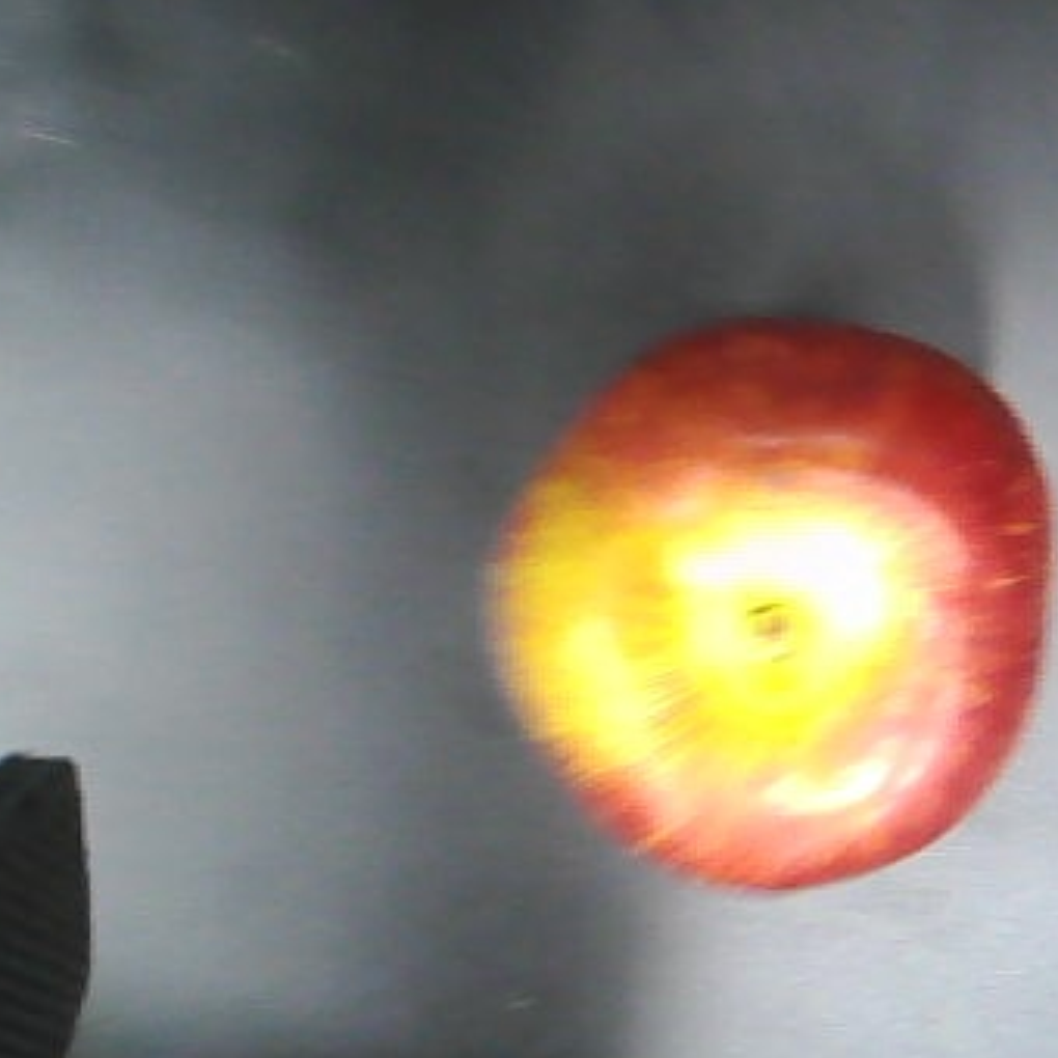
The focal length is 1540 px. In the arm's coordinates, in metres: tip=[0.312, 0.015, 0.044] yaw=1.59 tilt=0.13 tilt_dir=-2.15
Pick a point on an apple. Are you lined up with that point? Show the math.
Apple: at (773, 605)
Going straight down, the gripper lands at: (694, 593)
Error right in the picture ≈ 0.009 m
Error up in the picture ≈ -0.001 m
Picture right, in the arm's axes = (cos(yaw), sin(yaw)) = (cos(1.59), sin(1.59)) = (-0.019, 1.000)
Picture up, in the arm's axes = (-sin(yaw), cos(yaw)) = (-1.000, -0.019)
Move = error right * picture right + error up * picture up = 0.009 * (-0.019, 1.000) + (-0.001) * (-1.000, -0.019) = (0.001, 0.009) m
New position = tip + move = (0.312, 0.015) + (0.001, 0.009) = (0.313, 0.024) m
Distance to move = sqrt(0.001^2 + 0.009^2) = 0.009 m
Lined up (within 0.02 m)? 0.009 < 0.02, so yes
